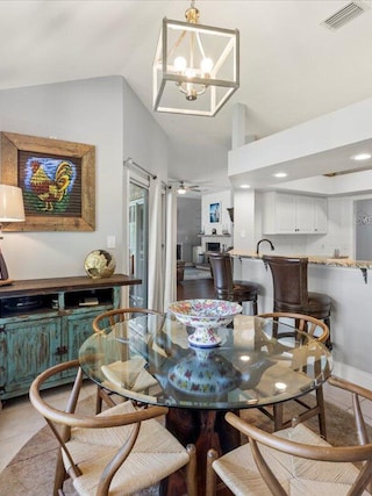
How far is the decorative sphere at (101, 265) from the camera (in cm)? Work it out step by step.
Endpoints: (83, 263), (115, 263)
Actual size ~ 28.7 cm
Apparent size = 115 - 83 = 32 px
Focal length ~ 310 px
Distance = focal length * actual size / apparent size = 310 * 28.7 / 32 = 278.0 cm
